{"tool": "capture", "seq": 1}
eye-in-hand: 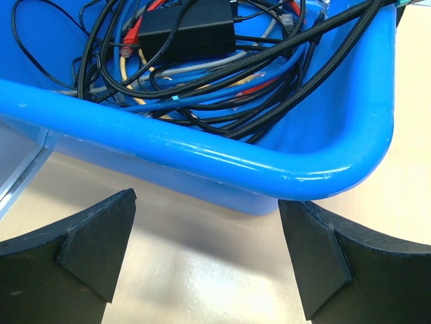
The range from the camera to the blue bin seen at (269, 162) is 10 cm.
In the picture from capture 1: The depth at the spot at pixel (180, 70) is 30 cm.
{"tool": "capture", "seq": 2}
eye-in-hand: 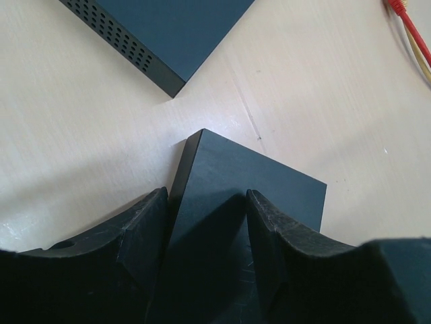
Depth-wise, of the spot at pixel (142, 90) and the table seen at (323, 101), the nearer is the spot at pixel (142, 90).
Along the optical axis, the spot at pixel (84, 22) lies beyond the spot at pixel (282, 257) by 8 cm.
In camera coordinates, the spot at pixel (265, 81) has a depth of 20 cm.
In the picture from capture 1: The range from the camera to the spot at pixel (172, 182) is 21 cm.
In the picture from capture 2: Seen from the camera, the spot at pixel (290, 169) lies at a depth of 17 cm.
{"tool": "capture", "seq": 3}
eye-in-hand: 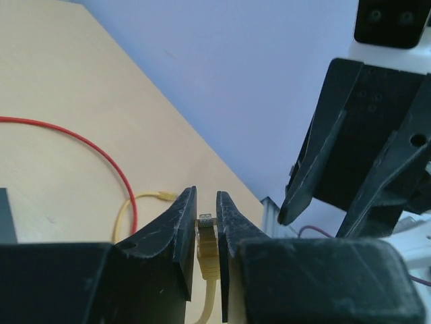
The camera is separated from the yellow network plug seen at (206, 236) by 14 cm.
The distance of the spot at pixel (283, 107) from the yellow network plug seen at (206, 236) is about 59 cm.
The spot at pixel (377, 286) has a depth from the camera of 3 cm.
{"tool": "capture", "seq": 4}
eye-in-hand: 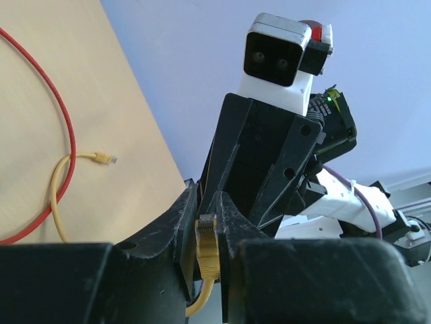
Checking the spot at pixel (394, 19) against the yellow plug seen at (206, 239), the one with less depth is the yellow plug seen at (206, 239).
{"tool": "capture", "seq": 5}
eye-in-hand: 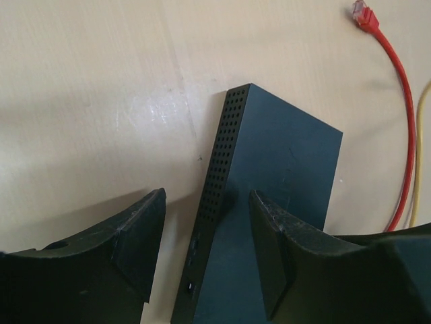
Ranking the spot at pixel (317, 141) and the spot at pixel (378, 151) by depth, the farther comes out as the spot at pixel (378, 151).
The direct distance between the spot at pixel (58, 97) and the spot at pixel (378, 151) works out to 30 cm.
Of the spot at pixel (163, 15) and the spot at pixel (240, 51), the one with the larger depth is the spot at pixel (240, 51).
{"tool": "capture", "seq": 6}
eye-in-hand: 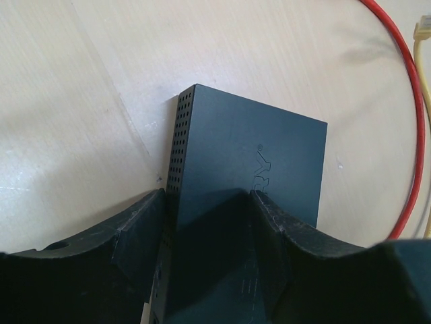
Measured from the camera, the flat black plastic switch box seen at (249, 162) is 15 cm away.
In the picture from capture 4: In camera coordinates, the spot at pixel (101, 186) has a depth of 40 cm.
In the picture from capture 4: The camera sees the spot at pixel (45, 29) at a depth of 38 cm.
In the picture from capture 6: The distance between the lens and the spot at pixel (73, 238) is 8 cm.
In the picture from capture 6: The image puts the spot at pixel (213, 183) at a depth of 14 cm.
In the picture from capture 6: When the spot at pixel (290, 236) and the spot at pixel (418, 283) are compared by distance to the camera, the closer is the spot at pixel (418, 283).
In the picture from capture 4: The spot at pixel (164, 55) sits 65 cm from the camera.
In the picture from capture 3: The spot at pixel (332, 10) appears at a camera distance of 56 cm.
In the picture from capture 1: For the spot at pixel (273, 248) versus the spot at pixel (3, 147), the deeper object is the spot at pixel (3, 147).
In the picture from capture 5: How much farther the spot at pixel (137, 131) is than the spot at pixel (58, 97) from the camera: 2 cm.
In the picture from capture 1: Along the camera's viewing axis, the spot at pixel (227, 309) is 18 cm out.
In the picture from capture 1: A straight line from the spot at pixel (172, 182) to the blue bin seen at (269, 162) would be 13 cm long.
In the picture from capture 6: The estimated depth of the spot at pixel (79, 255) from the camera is 6 cm.
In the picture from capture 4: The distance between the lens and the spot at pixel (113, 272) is 4 cm.
